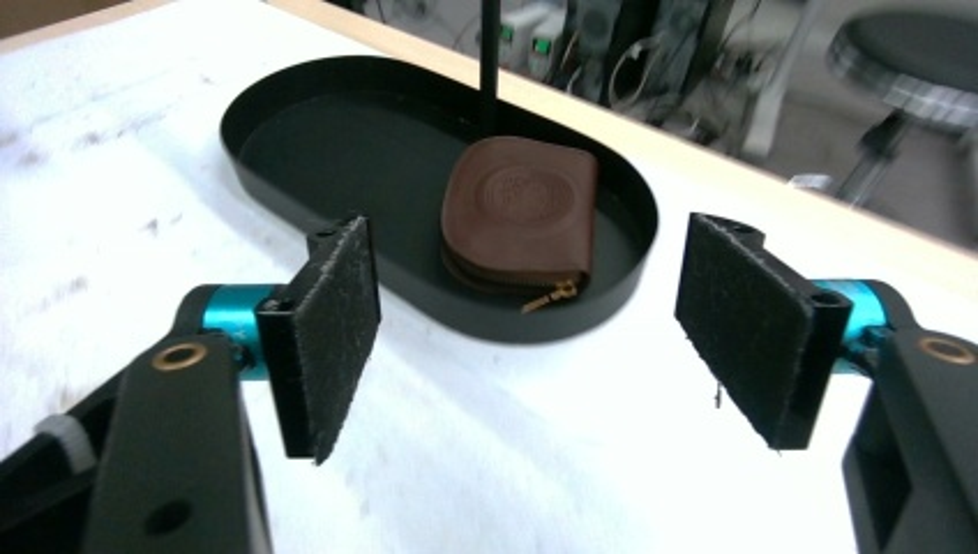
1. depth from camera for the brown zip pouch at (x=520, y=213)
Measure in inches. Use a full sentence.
The distance from the camera to the brown zip pouch at (x=520, y=213) is 10.8in.
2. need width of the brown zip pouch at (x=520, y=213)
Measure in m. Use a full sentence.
The brown zip pouch at (x=520, y=213) is roughly 0.082m across.
